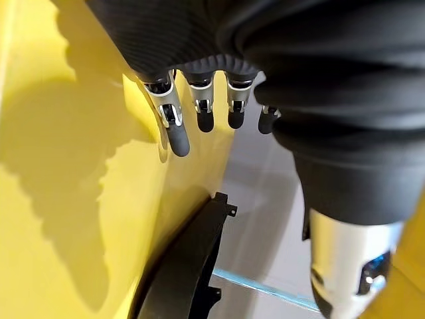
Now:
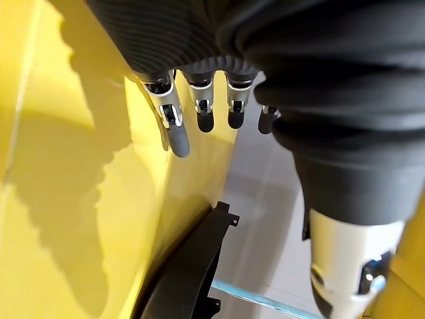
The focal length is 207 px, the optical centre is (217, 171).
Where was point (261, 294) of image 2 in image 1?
[260, 281]
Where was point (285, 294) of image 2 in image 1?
[283, 281]
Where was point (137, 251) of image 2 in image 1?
[133, 242]
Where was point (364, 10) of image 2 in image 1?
on the gripper
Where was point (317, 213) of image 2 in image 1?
on the gripper
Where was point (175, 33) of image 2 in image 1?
on the gripper
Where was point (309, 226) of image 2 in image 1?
on the gripper
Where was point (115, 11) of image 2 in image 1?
on the gripper
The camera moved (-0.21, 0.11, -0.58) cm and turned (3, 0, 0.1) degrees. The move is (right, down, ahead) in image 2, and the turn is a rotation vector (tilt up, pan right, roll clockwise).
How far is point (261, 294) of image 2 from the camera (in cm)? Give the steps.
In image 1: (260, 281)
Lens distortion: small
Corrected for the turn = (260, 281) rotated by (-3, 0, -0.1) degrees = (261, 295)
Parallax in y = 295 - 294 = 1 px, too small to triangulate
Depth ≈ 74.2 cm
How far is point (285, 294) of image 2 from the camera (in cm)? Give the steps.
In image 1: (283, 281)
Lens distortion: small
Corrected for the turn = (283, 281) rotated by (-3, 0, -0.1) degrees = (285, 295)
Parallax in y = 295 - 294 = 1 px, too small to triangulate
Depth ≈ 72.6 cm
